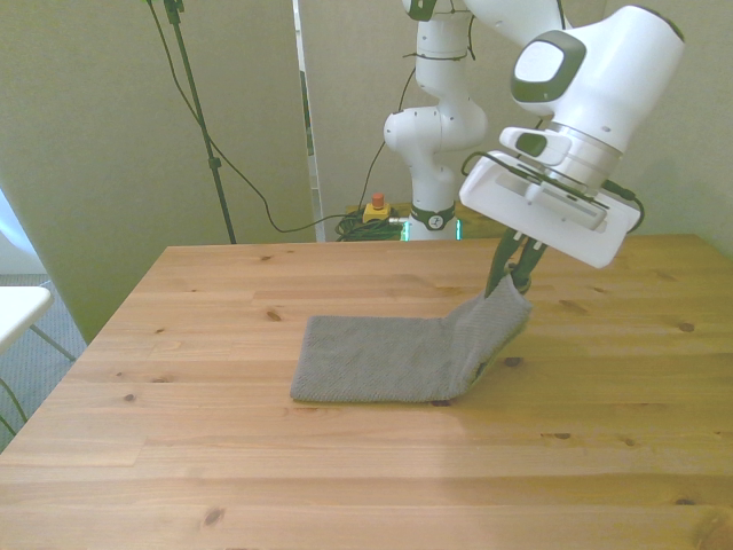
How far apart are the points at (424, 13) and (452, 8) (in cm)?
5.1
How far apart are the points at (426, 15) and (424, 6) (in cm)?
2.5
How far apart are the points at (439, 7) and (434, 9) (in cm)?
0.9
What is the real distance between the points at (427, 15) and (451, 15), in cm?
4.5
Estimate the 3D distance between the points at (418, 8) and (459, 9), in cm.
7.6
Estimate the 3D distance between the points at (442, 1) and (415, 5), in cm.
4.8
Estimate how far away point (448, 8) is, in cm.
80.7
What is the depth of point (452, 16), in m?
0.831
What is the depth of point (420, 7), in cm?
80.1
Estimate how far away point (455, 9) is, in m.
0.811
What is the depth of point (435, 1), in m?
0.794
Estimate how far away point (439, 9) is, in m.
0.809
